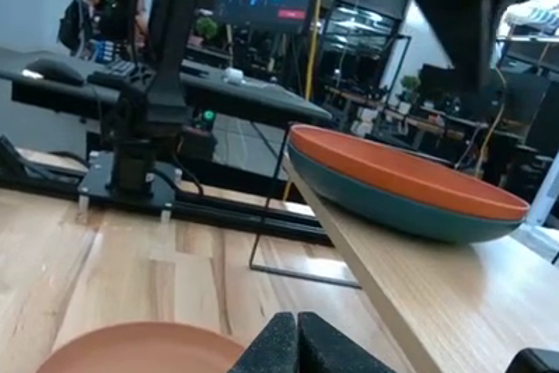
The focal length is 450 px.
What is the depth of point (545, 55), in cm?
420.7
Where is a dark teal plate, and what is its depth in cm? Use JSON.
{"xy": [428, 218], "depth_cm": 32.0}
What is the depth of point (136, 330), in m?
0.37
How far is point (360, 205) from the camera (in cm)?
33.6
